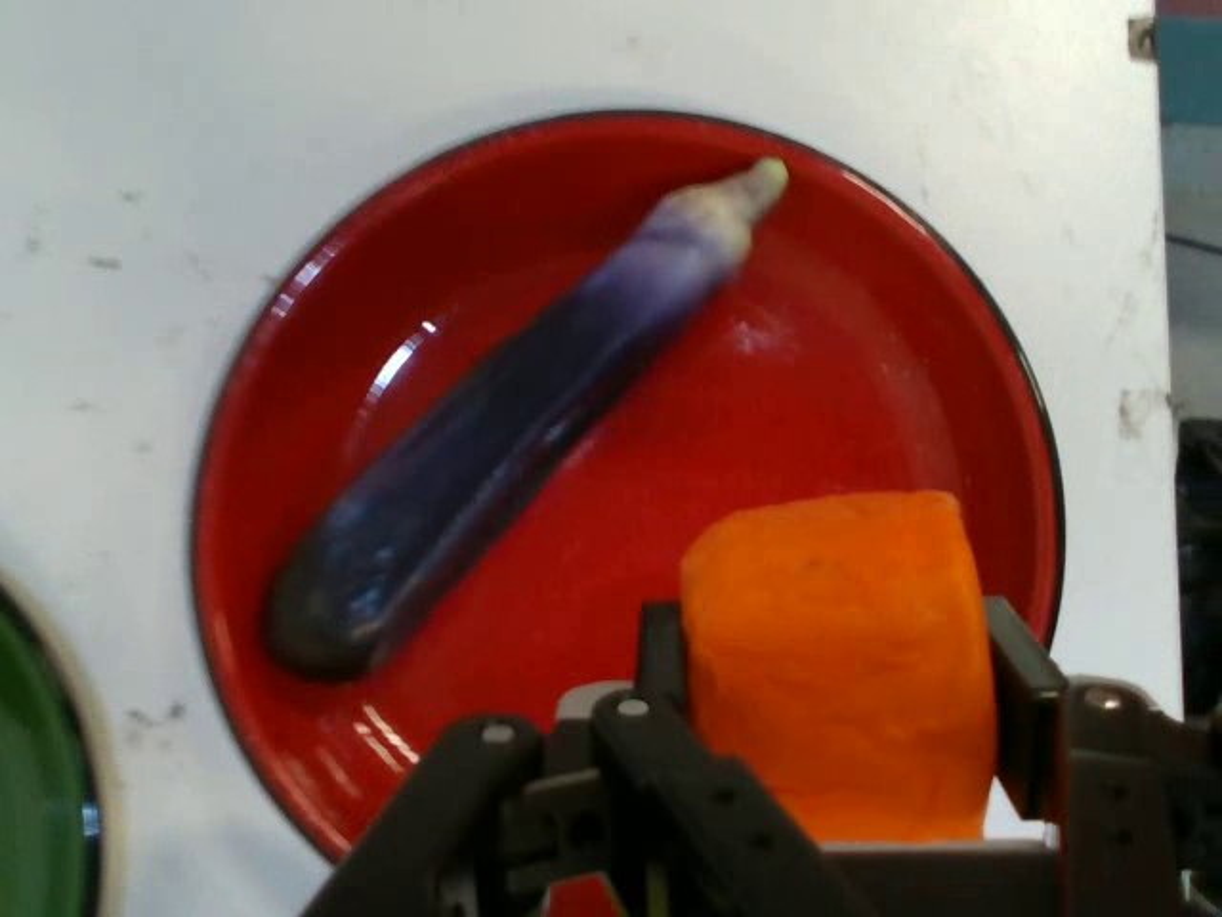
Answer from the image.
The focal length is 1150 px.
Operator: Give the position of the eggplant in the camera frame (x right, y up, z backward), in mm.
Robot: (-70, -35, -319)
